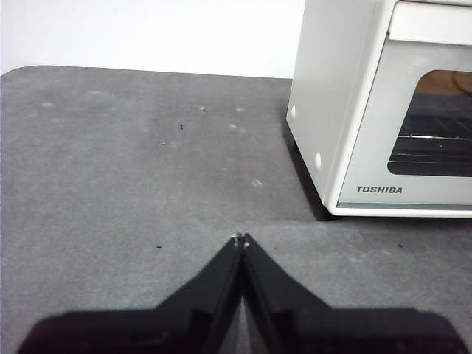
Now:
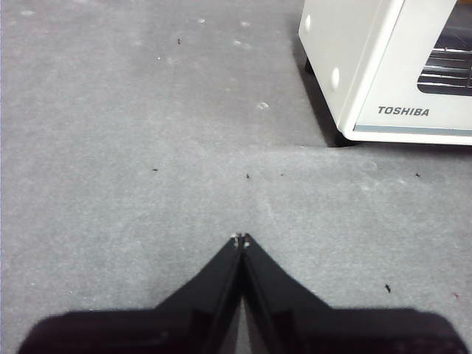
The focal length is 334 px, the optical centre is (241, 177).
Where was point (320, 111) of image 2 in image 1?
[308, 187]
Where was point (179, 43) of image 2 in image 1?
[182, 129]
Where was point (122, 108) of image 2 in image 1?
[130, 190]
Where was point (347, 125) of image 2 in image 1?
[331, 202]
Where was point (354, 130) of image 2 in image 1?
[337, 206]
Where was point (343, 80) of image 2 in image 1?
[324, 162]
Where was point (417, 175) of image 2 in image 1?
[399, 246]
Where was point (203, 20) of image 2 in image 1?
[202, 107]
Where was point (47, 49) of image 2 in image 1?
[64, 137]
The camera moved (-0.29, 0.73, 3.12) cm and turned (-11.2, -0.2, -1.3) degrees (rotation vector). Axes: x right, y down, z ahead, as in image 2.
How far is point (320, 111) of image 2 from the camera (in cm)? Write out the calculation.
In image 1: (308, 187)
Lens distortion: small
Corrected for the turn = (308, 187) rotated by (11.2, 0.2, 1.3) degrees = (311, 123)
Disparity in y = 123 - 111 = 12 px
Pixels from centre = 123 - 177 = -54 px
Depth = (focal length · move down - pixels from centre · move ahead) / disparity = (334 · 0.73 - (-54) · 3.12) / 12 = (243.82 - (-168.48)) / 12 = 412.3 / 12 = 34.4 cm
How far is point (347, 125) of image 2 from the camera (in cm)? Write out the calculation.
In image 1: (331, 202)
Lens distortion: small
Corrected for the turn = (331, 202) rotated by (11.2, 0.2, 1.3) degrees = (333, 139)
Disparity in x = 333 - 347 = -14 px
Pixels from centre = 333 - 241 = 92 px
Depth = (focal length · move right - pixels from centre · move ahead) / disparity = (334 · (-0.29) - 92 · 3.12) / (-14) = (-96.86 - 287.04) / (-14) = -383.9 / (-14) = 27.4 cm
